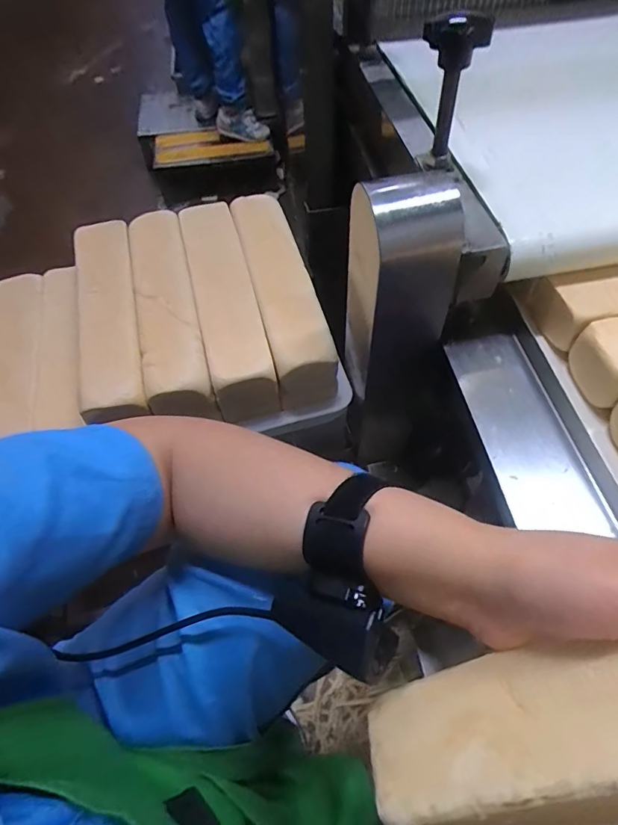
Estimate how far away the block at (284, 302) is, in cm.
67.4
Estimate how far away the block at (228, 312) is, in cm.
66.8
